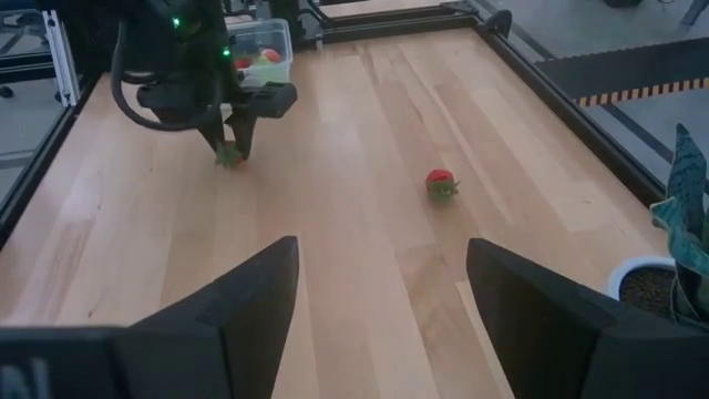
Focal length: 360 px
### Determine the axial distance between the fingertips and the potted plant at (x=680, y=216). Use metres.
about 0.036 m

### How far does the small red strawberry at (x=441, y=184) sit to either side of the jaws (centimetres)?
right 8.8 cm

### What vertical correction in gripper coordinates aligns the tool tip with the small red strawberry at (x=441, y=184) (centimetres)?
down 7.5 cm

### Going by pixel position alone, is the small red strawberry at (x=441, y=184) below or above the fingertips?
above

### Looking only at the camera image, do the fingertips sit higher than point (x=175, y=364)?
yes

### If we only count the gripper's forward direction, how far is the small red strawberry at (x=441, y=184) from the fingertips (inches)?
about 11.5 in

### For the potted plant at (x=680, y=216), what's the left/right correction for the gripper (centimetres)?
right 12.0 cm

